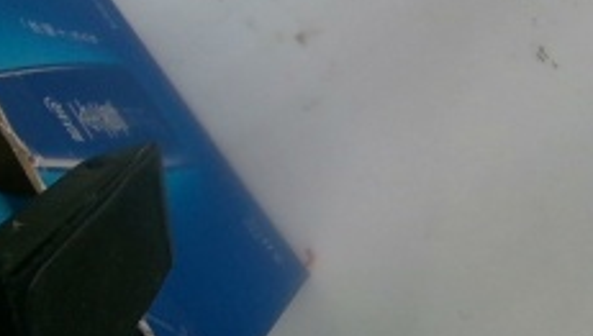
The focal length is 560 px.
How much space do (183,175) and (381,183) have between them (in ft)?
0.389

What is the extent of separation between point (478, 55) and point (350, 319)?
0.182 metres

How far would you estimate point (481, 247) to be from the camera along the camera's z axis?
1.090ft

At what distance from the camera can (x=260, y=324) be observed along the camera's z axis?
0.268 m

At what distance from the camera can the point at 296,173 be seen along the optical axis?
351 millimetres

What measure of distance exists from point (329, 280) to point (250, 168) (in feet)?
0.284

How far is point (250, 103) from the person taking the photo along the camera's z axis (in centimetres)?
35.2

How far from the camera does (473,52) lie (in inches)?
12.52

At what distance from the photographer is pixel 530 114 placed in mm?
315

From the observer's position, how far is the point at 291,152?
35.0 cm

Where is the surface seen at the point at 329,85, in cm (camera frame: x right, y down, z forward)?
(2.1, -5.1, 34.0)

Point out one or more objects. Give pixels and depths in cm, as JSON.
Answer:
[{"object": "blue box", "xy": [93, 75], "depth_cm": 27.7}, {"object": "white sheet", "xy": [435, 137], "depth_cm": 32.9}]

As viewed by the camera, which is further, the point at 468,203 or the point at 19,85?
the point at 468,203

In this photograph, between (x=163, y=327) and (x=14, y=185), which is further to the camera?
(x=14, y=185)

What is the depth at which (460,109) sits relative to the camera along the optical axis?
324 mm

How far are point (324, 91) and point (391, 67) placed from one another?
1.70 inches

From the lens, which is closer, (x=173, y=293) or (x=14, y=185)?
(x=173, y=293)

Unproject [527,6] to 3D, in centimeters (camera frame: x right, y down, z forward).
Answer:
(13.6, -9.5, 30.8)
